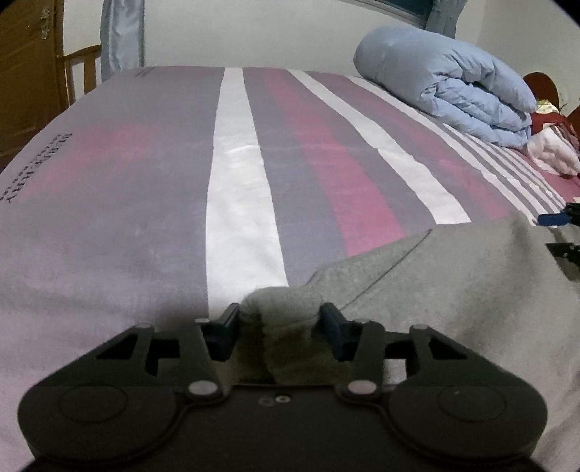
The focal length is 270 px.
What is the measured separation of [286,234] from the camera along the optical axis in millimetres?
182

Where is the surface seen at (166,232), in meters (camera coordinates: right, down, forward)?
(-0.078, -0.010, 0.168)

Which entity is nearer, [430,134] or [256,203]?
[256,203]

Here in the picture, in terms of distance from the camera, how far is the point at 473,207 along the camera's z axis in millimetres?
243

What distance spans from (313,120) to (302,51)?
3.282 ft

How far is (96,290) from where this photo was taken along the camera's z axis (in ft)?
0.421

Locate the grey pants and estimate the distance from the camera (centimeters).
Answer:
(453, 276), 16.7 centimeters

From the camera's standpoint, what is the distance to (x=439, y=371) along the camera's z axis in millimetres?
61

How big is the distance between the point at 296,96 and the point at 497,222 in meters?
0.392

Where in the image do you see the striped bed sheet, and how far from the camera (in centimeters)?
[145,182], 20.4 centimeters

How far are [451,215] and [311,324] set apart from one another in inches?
7.36

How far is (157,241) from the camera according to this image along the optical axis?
0.530 feet

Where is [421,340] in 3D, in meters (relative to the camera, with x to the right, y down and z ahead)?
(0.049, 0.032, 0.083)

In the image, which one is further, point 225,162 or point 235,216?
point 225,162

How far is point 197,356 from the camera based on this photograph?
2.94 inches

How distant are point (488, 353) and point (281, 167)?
0.227 meters

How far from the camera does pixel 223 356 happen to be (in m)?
0.105

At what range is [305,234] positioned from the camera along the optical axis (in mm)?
184
